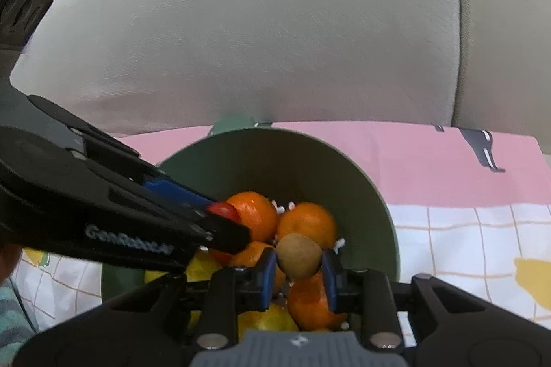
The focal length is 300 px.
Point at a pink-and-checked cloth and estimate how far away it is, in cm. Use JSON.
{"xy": [482, 228], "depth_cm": 21.9}
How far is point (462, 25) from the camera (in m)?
0.26
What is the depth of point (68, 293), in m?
0.23
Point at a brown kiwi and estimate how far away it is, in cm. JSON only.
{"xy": [299, 254], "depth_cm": 14.0}
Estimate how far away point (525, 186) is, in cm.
23.6
